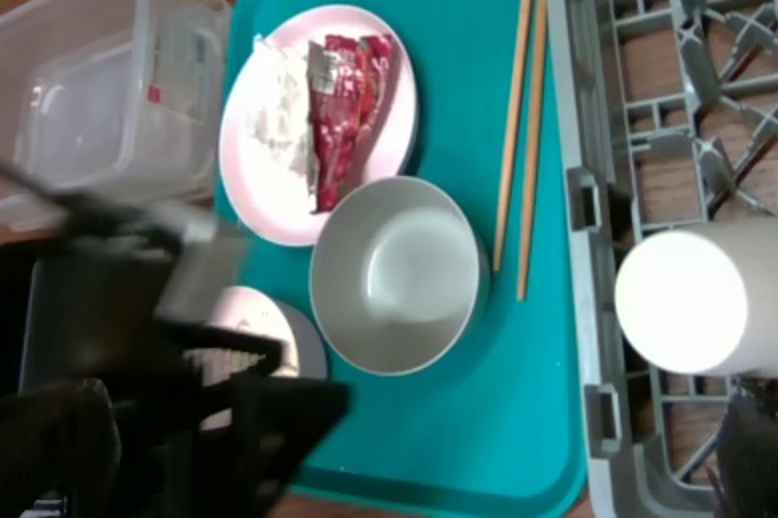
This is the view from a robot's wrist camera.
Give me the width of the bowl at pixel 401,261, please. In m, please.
0.117 m
